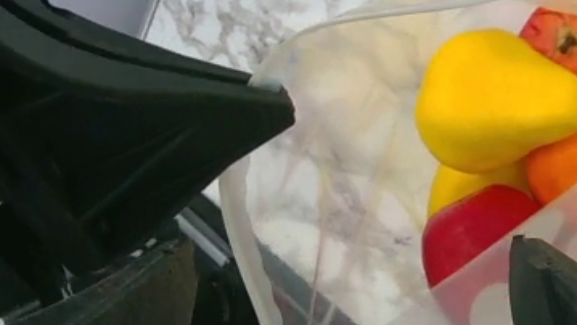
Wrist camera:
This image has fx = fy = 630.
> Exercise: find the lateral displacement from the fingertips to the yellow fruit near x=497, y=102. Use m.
right: 0.064 metres
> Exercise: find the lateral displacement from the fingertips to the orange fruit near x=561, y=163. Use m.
right: 0.098 metres
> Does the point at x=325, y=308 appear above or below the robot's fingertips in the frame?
below
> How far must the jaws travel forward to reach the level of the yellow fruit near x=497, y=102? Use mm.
about 143 millimetres
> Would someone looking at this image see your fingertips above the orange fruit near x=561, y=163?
no
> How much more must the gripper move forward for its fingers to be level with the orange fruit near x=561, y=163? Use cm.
about 12.6 centimetres
